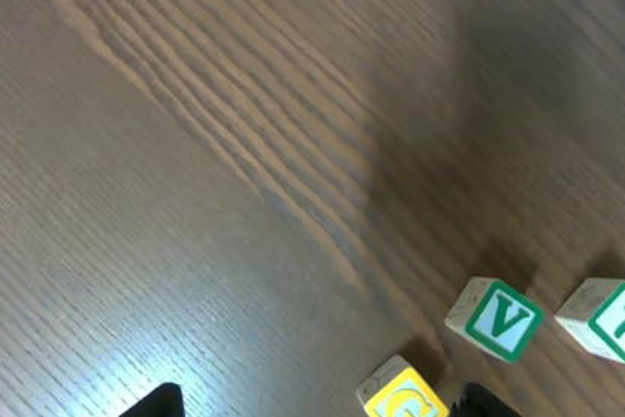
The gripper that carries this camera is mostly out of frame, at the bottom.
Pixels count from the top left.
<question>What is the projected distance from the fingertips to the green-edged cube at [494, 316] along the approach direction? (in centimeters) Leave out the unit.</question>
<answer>12.0</answer>
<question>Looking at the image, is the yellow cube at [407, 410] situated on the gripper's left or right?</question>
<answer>right</answer>
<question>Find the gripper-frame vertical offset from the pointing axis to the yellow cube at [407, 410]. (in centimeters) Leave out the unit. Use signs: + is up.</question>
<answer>-9.8</answer>
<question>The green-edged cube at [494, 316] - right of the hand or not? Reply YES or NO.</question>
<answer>YES</answer>
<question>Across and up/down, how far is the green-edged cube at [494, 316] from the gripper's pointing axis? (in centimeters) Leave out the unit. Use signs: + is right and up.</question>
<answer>8.5, -6.1</answer>
